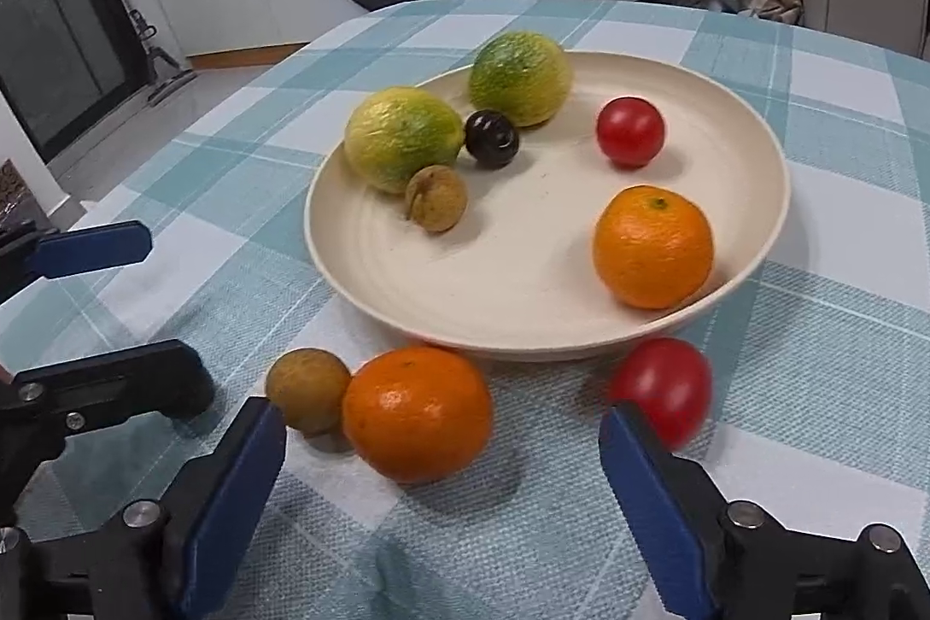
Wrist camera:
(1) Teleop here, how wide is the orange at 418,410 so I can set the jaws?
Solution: The estimated width of the orange at 418,410 is 3.7 cm.
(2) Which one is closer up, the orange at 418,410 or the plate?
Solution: Comparing the orange at 418,410 with the plate, the nearer to the camera is the orange.
